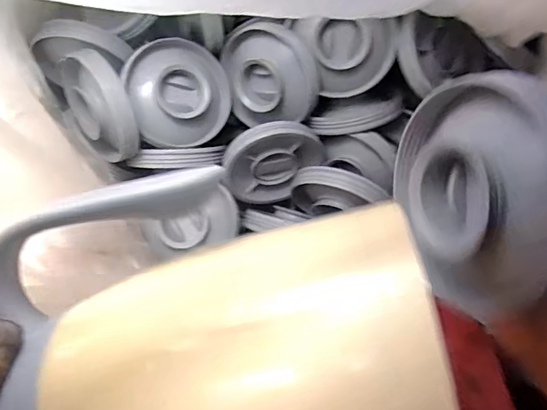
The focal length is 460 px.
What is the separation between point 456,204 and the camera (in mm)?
286

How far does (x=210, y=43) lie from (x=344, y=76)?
0.175 metres

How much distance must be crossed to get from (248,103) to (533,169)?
16.21 inches

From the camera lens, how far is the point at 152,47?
22.04 inches

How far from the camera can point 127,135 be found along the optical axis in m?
0.532

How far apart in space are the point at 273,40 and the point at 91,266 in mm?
335

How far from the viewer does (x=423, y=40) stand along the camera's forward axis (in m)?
0.551

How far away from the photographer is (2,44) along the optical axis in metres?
0.443

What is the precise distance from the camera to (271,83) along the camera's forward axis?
0.591m

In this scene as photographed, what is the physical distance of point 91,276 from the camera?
1.418ft

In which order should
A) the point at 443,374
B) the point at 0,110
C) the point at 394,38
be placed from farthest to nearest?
the point at 394,38 > the point at 0,110 > the point at 443,374

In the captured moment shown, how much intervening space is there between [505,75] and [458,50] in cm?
36.2

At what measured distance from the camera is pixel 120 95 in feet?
1.700

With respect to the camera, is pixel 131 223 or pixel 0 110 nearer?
pixel 0 110

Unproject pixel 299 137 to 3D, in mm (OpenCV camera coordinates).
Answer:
(33, -87, 589)

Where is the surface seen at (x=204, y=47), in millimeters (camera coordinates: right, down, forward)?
(-89, -204, 589)

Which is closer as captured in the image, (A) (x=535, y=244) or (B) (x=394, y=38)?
(A) (x=535, y=244)

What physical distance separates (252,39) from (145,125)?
0.172 metres

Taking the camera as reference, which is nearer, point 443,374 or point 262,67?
point 443,374

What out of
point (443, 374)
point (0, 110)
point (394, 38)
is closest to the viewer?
point (443, 374)

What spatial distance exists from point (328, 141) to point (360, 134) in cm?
4.7

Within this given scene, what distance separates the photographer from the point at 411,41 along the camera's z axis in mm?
537

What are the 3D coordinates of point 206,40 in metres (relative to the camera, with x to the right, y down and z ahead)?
(-0.084, -0.208, 0.575)
